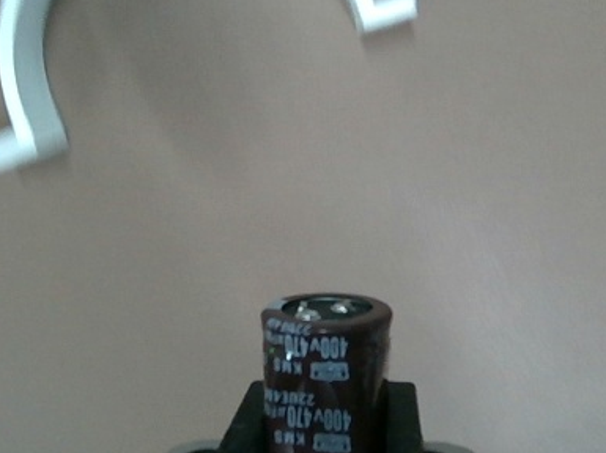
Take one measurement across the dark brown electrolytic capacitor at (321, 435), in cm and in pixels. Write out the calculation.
Physical span ≈ 2.3 cm
Edges: (268, 435), (372, 435)
Apparent span = 372 - 268 = 104 px
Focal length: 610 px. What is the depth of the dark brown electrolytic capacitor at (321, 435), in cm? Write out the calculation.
Distance = focal length * physical span / apparent span = 610 * 2.3 / 104 = 13.5 cm
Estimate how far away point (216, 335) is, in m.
0.319
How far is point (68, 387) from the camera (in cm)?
31.9
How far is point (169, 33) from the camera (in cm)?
28.1
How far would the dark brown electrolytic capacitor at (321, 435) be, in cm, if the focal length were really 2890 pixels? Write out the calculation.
Distance = focal length * physical span / apparent span = 2890 * 2.3 / 104 = 63.9 cm
